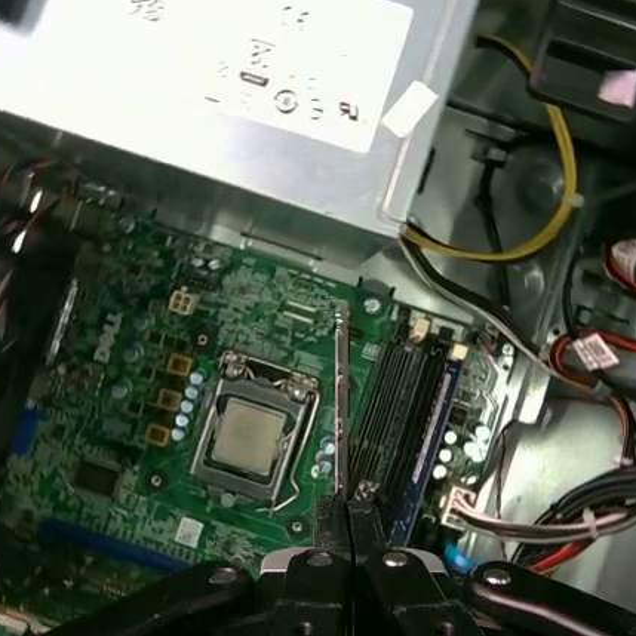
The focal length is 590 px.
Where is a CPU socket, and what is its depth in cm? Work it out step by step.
Position in the image: (263, 403)
Endpoints: (235, 494), (274, 365)
Size in pixels = sqrt((274 - 235)^2 + (494 - 365)^2) = 135 px
Real size ≈ 6.7 cm
Depth = focal length * real size / size in pixels = 590 * 6.7 / 135 = 29.3 cm
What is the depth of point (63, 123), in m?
0.16
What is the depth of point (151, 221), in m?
0.30
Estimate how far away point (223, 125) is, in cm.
16.0
